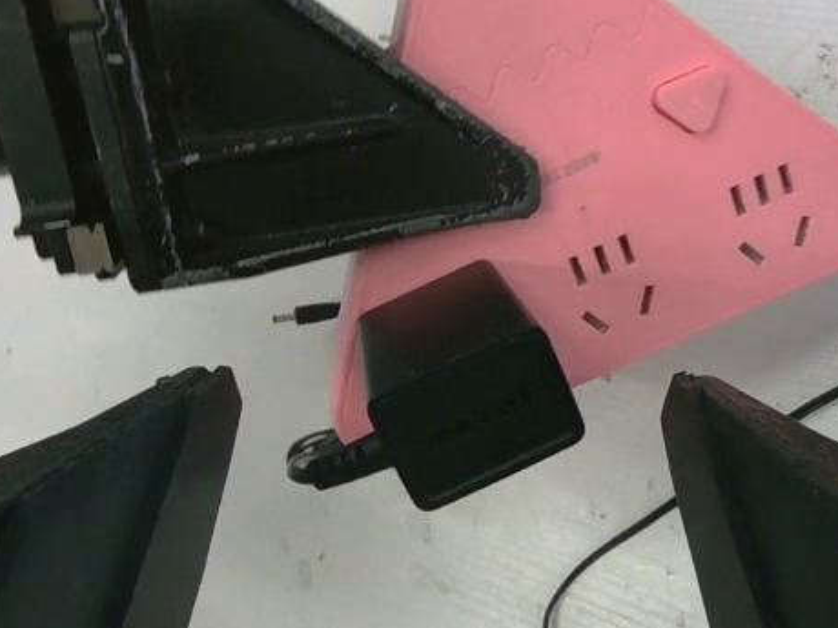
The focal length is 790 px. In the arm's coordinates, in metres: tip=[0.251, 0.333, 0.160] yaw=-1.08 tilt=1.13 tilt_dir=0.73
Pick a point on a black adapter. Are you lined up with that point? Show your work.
Black adapter: at (472, 405)
Spot straight below the gripper: (448, 386)
Error right in the picture: about 0.007 m
Error up in the picture: about -0.004 m
Picture right, in the arm's axes = (cos(yaw), sin(yaw)) = (cos(-1.08), sin(-1.08)) = (0.471, -0.882)
Picture up, in the arm's axes = (-sin(yaw), cos(yaw)) = (0.882, 0.471)
Move = error right * picture right + error up * picture up = 0.007 * (0.471, -0.882) + (-0.004) * (0.882, 0.471) = (0.000, -0.008) m
Goal = tip + move = (0.251, 0.333) + (0.000, -0.008) = (0.251, 0.325) m
Length of the move = sqrt(0.000^2 + (-0.008)^2) = 0.008 m
Lined up (within 0.02 m)? 0.008 < 0.02, so yes
